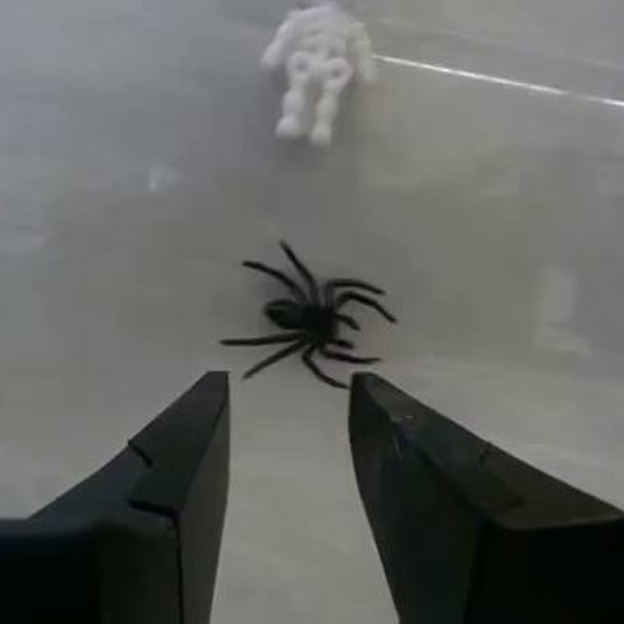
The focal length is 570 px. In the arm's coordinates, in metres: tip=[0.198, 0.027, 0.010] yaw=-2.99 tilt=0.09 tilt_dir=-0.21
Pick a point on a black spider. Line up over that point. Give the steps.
Black spider: at (309, 314)
Where the gripper would land: (304, 362)
Gap right in the picture ≈ 0.001 m
Gap up in the picture ≈ 0.011 m
Picture right, in the arm's axes = (cos(yaw), sin(yaw)) = (cos(-2.99), sin(-2.99)) = (-0.989, -0.151)
Picture up, in the arm's axes = (-sin(yaw), cos(yaw)) = (0.151, -0.989)
Move = gap right × picture right + gap up × picture up = 0.001 × (-0.989, -0.151) + 0.011 × (0.151, -0.989) = (0.001, -0.011) m
Target = tip + move = (0.198, 0.027) + (0.001, -0.011) = (0.199, 0.016) m
Length of the move = √(0.001² + (-0.011)²) = 0.011 m
Lined up already (within 0.02 m)? 0.011 < 0.02, so yes
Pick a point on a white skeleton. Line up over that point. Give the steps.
White skeleton: at (319, 44)
Where the gripper would land: (304, 362)
Gap right in the picture ≈ 0.000 m
Gap up in the picture ≈ 0.066 m
Picture right, in the arm's axes = (cos(yaw), sin(yaw)) = (cos(-2.99), sin(-2.99)) = (-0.989, -0.151)
Picture up, in the arm's axes = (-sin(yaw), cos(yaw)) = (0.151, -0.989)
Move = gap right × picture right + gap up × picture up = 0.000 × (-0.989, -0.151) + 0.066 × (0.151, -0.989) = (0.010, -0.065) m
Target = tip + move = (0.198, 0.027) + (0.010, -0.065) = (0.208, -0.038) m
Length of the move = √(0.010² + (-0.065)²) = 0.066 m
Lined up already (within 0.02 m)? 0.066 ≥ 0.02, so no
